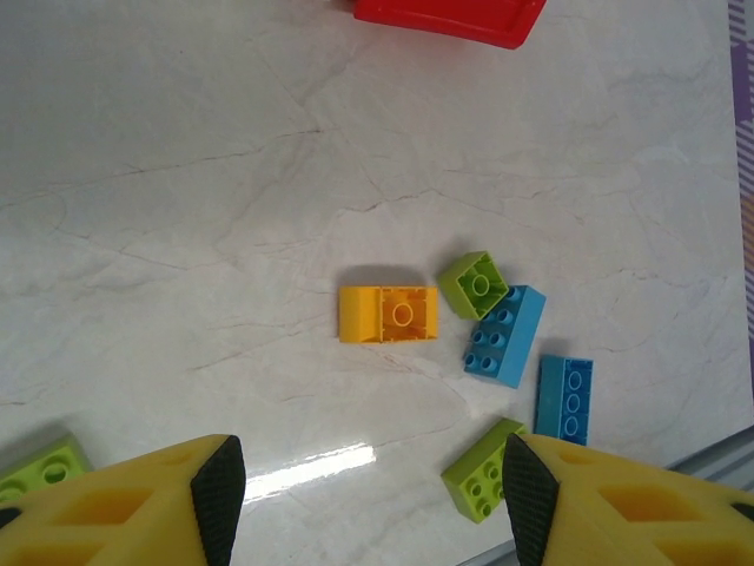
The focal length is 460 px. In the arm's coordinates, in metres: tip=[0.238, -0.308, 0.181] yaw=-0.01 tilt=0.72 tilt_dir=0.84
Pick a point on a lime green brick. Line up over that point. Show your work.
Lime green brick: pixel (473, 480)
Spot straight below the gripper: (211, 373)
Error right in the picture ≈ 0.154 m
Error up in the picture ≈ -0.074 m
Picture right, in the arm's axes = (cos(yaw), sin(yaw)) = (cos(-0.01), sin(-0.01)) = (1.000, -0.010)
Picture up, in the arm's axes = (-sin(yaw), cos(yaw)) = (0.010, 1.000)
Move = error right · picture right + error up · picture up = 0.154 · (1.000, -0.010) + (-0.074) · (0.010, 1.000) = (0.153, -0.076) m
New position = tip + move = (0.238, -0.308) + (0.153, -0.076) = (0.391, -0.384) m
Distance to move = √(0.153² + (-0.076)²) = 0.171 m
Lined up before moving (within 0.02 m)? 0.171 ≥ 0.02, so no
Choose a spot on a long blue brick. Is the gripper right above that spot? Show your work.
Long blue brick: pixel (501, 342)
Spot straight below the gripper: (211, 373)
Error right in the picture ≈ 0.167 m
Error up in the picture ≈ 0.011 m
Picture right, in the arm's axes = (cos(yaw), sin(yaw)) = (cos(-0.01), sin(-0.01)) = (1.000, -0.010)
Picture up, in the arm's axes = (-sin(yaw), cos(yaw)) = (0.010, 1.000)
Move = error right · picture right + error up · picture up = 0.167 · (1.000, -0.010) + 0.011 · (0.010, 1.000) = (0.167, 0.009) m
New position = tip + move = (0.238, -0.308) + (0.167, 0.009) = (0.405, -0.299) m
Distance to move = √(0.167² + 0.009²) = 0.167 m
Lined up (within 0.02 m)? 0.167 ≥ 0.02, so no
